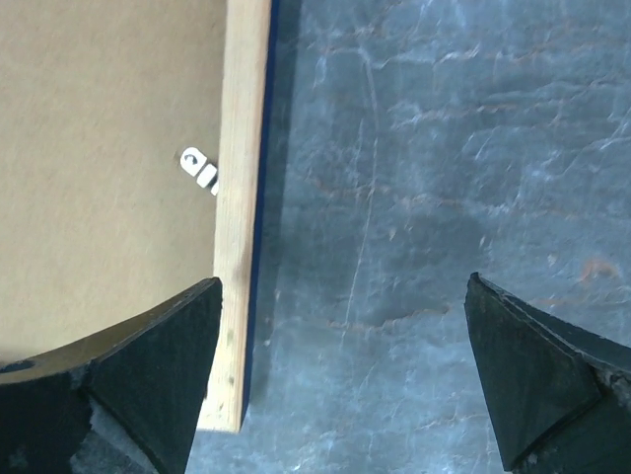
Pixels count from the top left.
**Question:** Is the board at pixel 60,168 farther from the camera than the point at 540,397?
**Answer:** Yes

